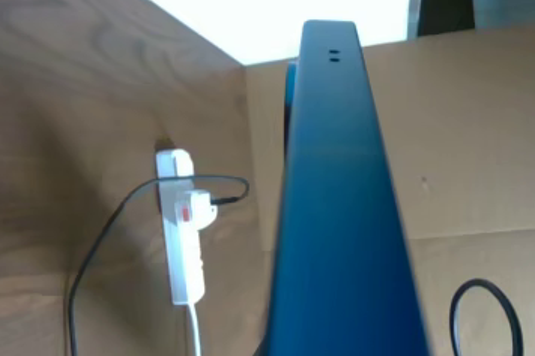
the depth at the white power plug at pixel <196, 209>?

About 63.4 cm.

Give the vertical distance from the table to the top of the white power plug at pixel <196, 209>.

About 6.0 cm.

